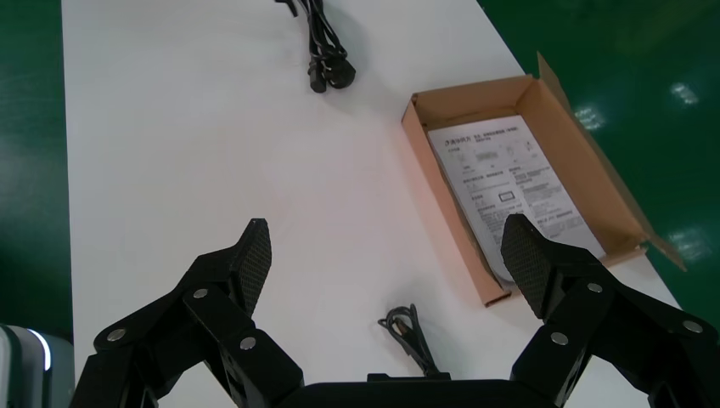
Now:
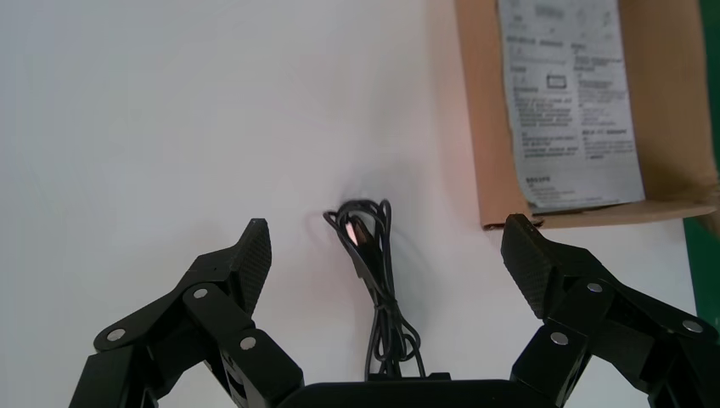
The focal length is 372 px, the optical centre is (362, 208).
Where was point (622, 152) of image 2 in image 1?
[574, 226]
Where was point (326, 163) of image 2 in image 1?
[371, 290]
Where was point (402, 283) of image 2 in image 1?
[439, 356]
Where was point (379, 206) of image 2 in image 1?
[410, 309]
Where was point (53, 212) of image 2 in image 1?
hidden
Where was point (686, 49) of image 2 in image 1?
[582, 153]
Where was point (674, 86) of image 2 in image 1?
[586, 176]
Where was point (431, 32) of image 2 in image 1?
[414, 194]
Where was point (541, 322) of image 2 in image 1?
hidden
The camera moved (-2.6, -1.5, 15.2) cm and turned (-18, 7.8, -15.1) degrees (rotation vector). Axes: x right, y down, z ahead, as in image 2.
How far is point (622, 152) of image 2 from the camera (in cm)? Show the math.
Match in image 1: (574, 226)
Lens distortion: small
Corrected for the turn = (574, 226) rotated by (18, -7.8, 15.1) degrees = (517, 157)
Shift in x = 517 - 622 = -105 px
Pixels from centre = 517 - 362 = 155 px
Depth = (focal length * move right - pixels from centre * move ahead) / shift = (372 * (-2.6) - 155 * 15.2) / (-105) = (-967.2 - 2356) / (-105) = -3323.2 / (-105) = 31.6 cm
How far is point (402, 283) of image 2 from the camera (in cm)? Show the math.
Match in image 1: (439, 356)
Lens distortion: small
Corrected for the turn = (439, 356) rotated by (18, -7.8, 15.1) degrees = (361, 239)
Shift in y = 239 - 283 = -44 px
Pixels from centre = 239 - 208 = 31 px
Depth = (focal length * move down - pixels from centre * move ahead) / shift = (372 * (-1.5) - 31 * 15.2) / (-44) = (-558 - 471.2) / (-44) = -1029.2 / (-44) = 23.4 cm
